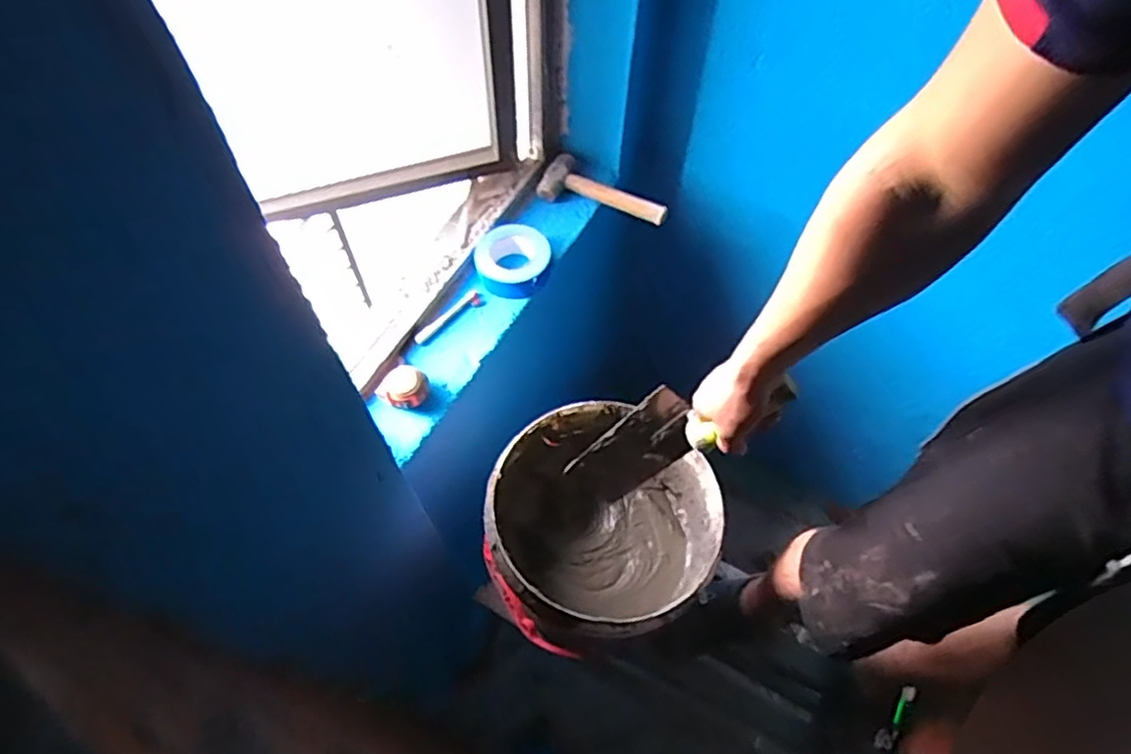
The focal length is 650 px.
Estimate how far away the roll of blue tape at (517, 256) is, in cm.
116.3
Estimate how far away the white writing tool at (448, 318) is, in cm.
113.2
